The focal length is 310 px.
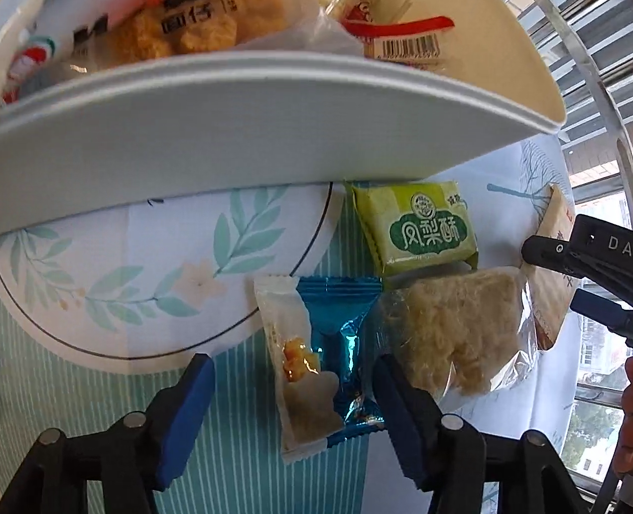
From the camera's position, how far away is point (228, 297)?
0.11 metres

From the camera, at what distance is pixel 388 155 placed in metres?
0.10

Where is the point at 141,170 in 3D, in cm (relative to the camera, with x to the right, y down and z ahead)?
(-5.2, -2.7, 8.0)

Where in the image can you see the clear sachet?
[299, 368]

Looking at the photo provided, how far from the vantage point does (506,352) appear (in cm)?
11.0

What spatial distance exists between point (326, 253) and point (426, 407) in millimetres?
69

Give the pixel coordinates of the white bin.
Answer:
[191,142]

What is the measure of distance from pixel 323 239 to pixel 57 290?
11.2 centimetres

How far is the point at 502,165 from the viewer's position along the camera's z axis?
0.16 m

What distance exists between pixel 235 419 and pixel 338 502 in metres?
0.07

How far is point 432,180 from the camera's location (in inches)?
5.56

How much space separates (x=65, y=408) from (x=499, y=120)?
0.626 feet

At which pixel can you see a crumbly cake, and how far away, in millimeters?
[457, 328], 105 millimeters

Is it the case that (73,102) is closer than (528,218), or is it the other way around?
(73,102)

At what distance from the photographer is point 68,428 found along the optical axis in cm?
8.4

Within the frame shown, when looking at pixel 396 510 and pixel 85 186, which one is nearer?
pixel 85 186

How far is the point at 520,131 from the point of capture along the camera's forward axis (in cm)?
8.1

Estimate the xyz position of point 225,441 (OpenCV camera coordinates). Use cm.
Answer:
(-3.5, 7.3, 10.3)

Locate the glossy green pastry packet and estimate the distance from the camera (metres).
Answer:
[422, 228], 0.125 metres

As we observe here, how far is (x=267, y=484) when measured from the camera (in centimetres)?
10.5

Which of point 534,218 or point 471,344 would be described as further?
point 534,218
